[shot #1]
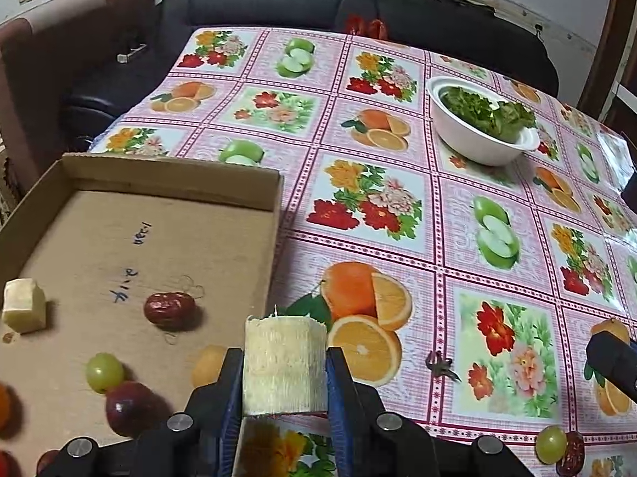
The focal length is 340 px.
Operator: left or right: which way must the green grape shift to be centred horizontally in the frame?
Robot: right
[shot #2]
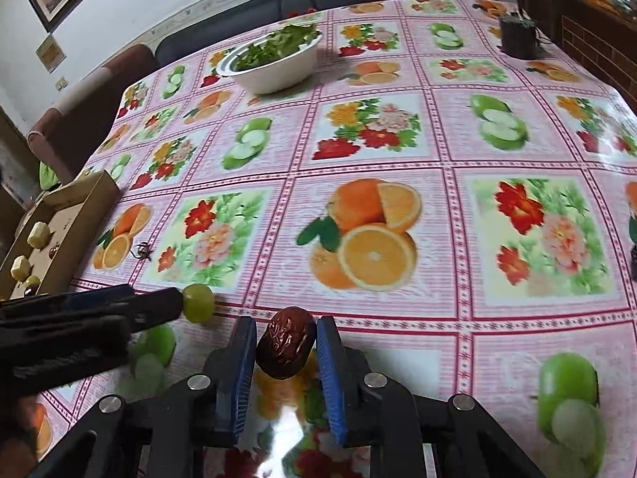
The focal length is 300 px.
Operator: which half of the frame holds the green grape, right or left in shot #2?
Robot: left
